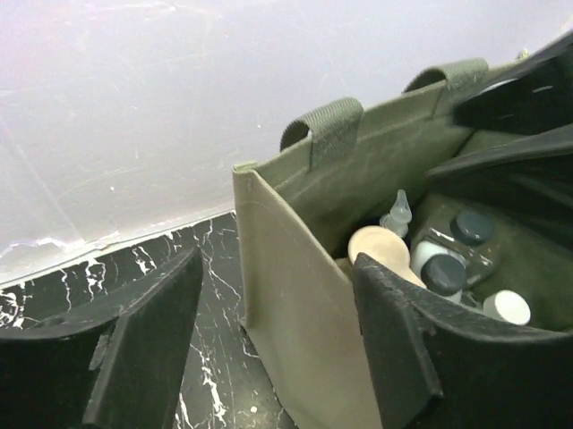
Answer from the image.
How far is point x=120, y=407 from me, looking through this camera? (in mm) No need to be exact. Approximately 76 millimetres
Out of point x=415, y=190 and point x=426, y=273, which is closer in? Point x=426, y=273
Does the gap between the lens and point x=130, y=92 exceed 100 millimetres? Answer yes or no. Yes
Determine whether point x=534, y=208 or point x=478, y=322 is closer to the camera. Point x=478, y=322
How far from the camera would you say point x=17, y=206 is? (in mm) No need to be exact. Approximately 383 millimetres
